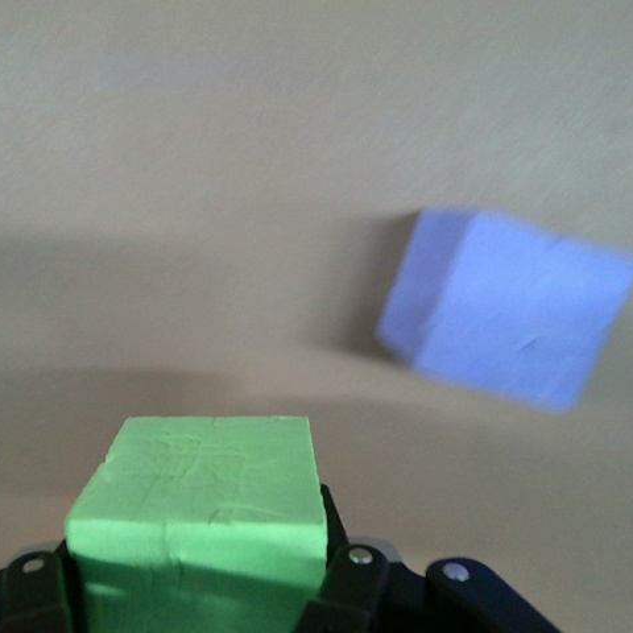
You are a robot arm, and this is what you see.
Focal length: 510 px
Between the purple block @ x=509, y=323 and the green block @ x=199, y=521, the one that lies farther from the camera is the purple block.
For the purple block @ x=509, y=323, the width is 8.0 centimeters.
